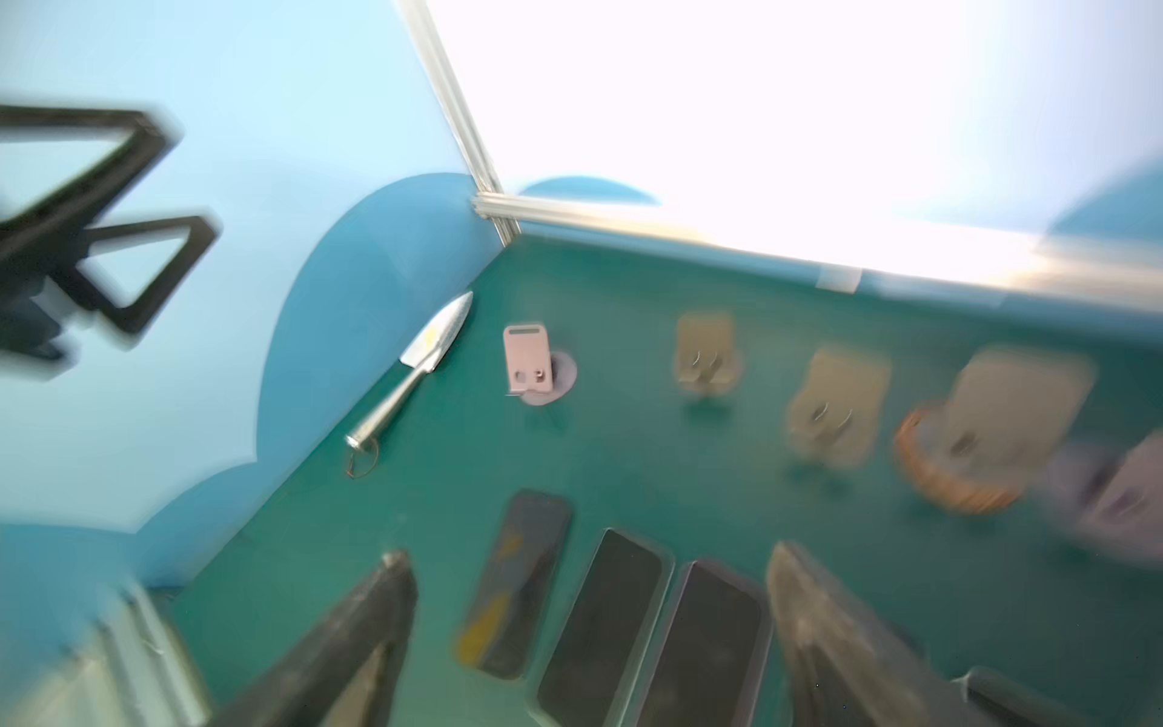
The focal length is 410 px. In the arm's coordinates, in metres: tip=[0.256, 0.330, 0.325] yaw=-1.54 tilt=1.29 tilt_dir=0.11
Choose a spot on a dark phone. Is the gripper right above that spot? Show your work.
Dark phone: pixel (709, 670)
Where the gripper would land: (681, 723)
Error right in the picture ≈ 0.026 m
Error up in the picture ≈ 0.027 m
Picture right, in the arm's axes = (cos(yaw), sin(yaw)) = (cos(-1.54), sin(-1.54)) = (0.031, -1.000)
Picture up, in the arm's axes = (-sin(yaw), cos(yaw)) = (1.000, 0.031)
Move = error right * picture right + error up * picture up = 0.026 * (0.031, -1.000) + 0.027 * (1.000, 0.031) = (0.028, -0.025) m
Target = tip + move = (0.256, 0.330) + (0.028, -0.025) = (0.284, 0.305) m
Length of the move = sqrt(0.028^2 + (-0.025)^2) = 0.038 m
Lined up (within 0.02 m)? 0.038 >= 0.02, so no
